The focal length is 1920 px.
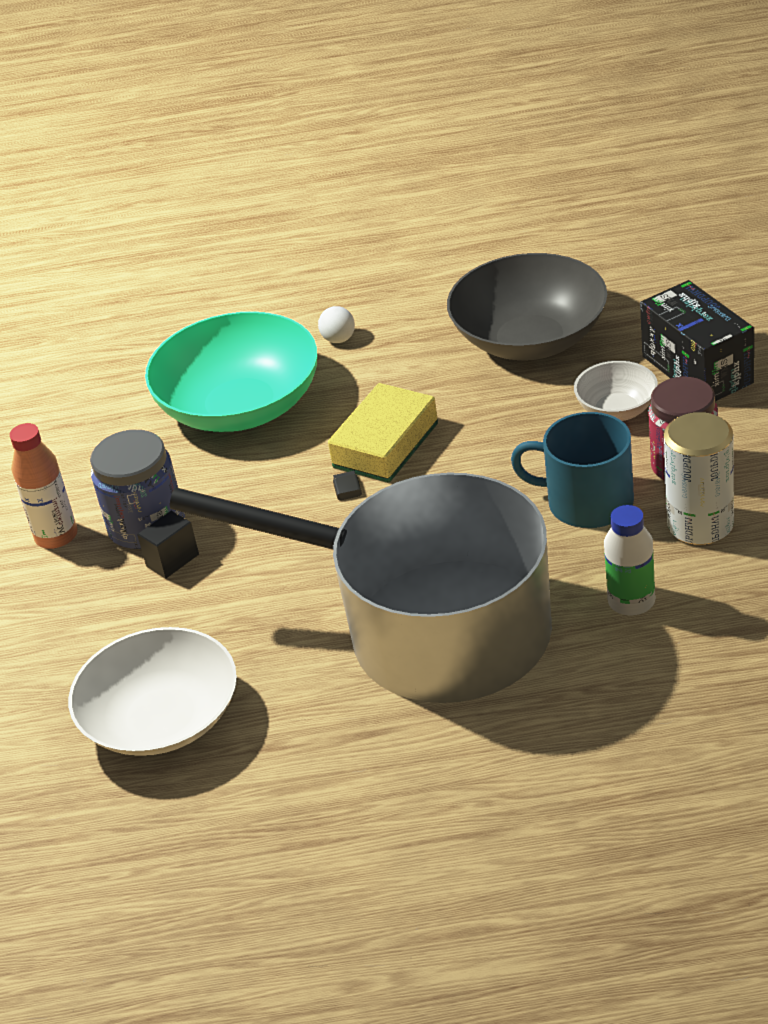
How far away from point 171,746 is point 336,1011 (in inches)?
12.30

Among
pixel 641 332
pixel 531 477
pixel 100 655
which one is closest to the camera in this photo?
pixel 100 655

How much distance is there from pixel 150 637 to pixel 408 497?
0.933 feet

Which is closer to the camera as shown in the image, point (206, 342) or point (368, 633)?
point (368, 633)

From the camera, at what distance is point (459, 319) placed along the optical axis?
7.192ft

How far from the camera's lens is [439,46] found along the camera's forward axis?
2.774 metres

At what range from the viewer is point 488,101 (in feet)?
8.643

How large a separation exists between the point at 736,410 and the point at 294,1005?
84.8 centimetres

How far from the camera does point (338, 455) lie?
2.052 m

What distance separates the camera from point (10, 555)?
6.651 ft

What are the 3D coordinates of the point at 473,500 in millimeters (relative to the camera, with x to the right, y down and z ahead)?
(87, -11, 1871)

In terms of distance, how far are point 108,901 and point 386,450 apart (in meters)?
0.593

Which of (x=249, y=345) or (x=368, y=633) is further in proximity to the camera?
(x=249, y=345)

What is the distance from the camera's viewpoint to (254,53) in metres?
2.829

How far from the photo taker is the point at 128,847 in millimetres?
1702

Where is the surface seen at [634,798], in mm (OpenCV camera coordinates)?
(218, 250, 1673)

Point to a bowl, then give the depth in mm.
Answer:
[232,370], 2220 mm

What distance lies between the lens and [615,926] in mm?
1574
